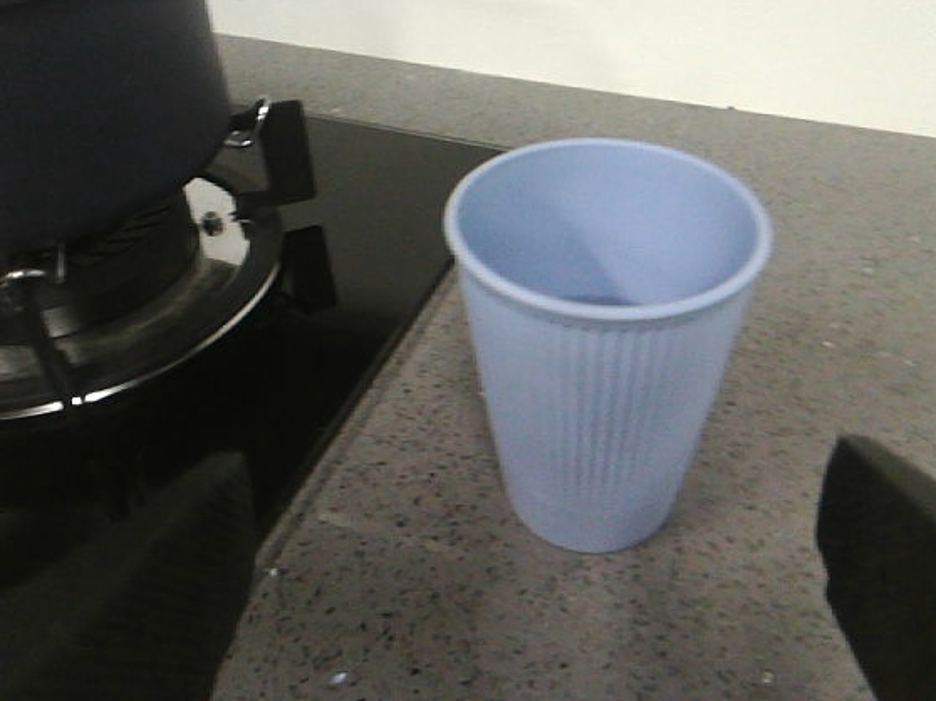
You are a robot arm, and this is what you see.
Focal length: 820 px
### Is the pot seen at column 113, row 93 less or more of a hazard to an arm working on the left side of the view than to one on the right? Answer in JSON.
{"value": "more"}

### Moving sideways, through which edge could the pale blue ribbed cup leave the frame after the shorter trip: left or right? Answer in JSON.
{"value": "right"}

